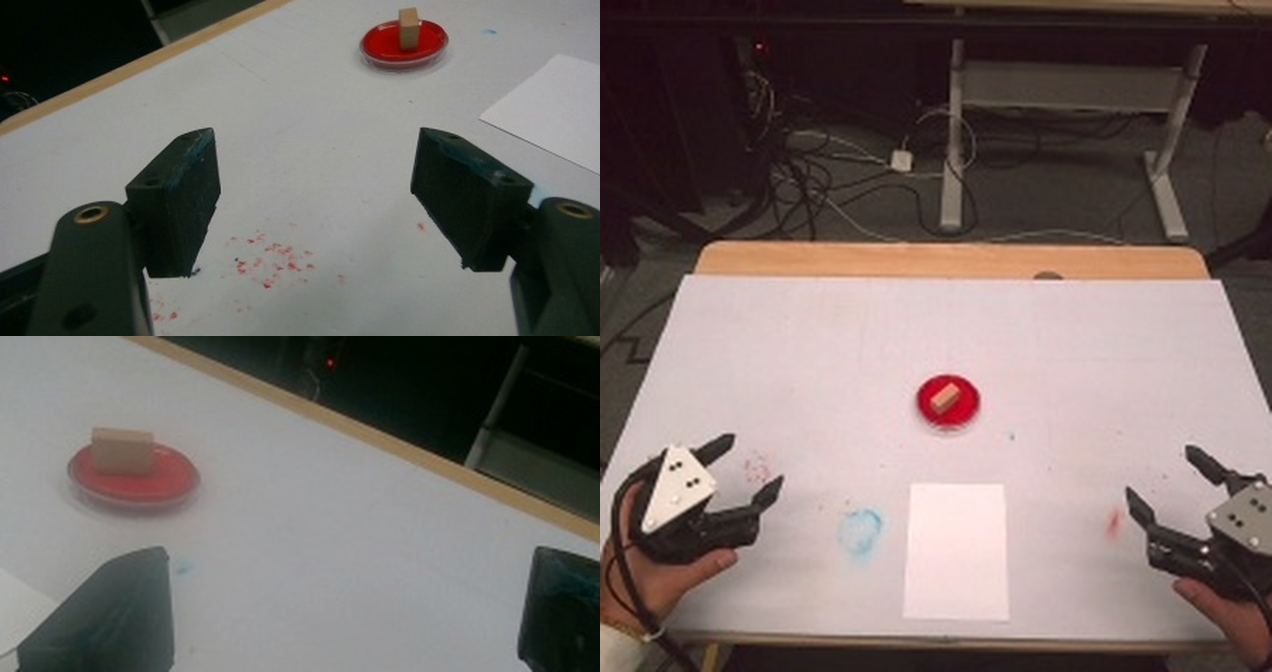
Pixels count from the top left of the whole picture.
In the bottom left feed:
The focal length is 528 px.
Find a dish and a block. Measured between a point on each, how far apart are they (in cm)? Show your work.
Dish: pixel (168, 481), depth ≈ 32.8 cm
Block: pixel (122, 450), depth ≈ 31.3 cm
Difference in the image plane ≈ 2.9 cm
Depth difference = 32.8 - 31.3 = 1.5 cm
Straight-line distance = √(difference in the image plane² + depth difference²) = √(2.9² + 1.5²) = 3.3 cm
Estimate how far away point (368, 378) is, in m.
1.899
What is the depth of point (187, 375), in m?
0.530
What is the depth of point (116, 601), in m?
0.077
